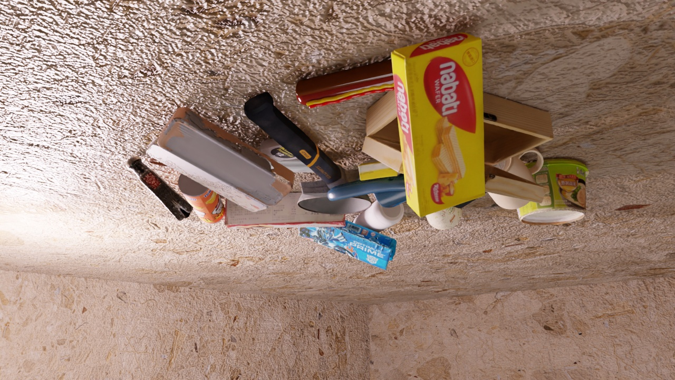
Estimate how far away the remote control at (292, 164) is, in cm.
89.7
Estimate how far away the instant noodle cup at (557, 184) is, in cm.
93.2
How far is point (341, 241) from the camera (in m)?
1.136
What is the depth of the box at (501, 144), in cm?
70.5
